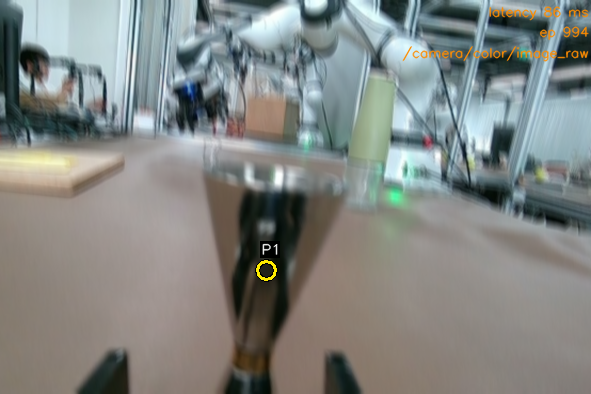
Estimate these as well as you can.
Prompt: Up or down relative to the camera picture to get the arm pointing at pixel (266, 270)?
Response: up

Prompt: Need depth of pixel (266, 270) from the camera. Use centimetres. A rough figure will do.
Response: about 12 cm

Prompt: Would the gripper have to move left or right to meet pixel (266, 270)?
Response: right

